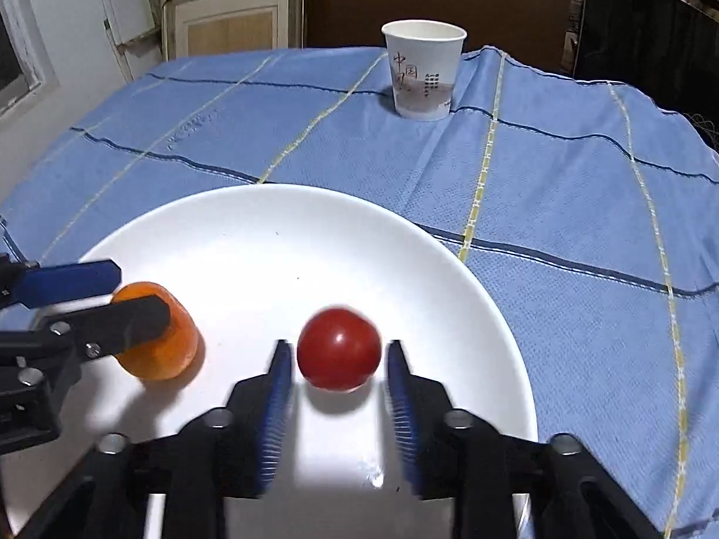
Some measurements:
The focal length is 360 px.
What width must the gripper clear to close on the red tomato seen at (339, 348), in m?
0.029 m

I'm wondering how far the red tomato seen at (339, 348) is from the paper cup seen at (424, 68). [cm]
25.1 cm

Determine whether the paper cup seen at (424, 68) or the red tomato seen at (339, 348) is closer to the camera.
the red tomato

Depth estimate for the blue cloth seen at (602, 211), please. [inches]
8.7 in

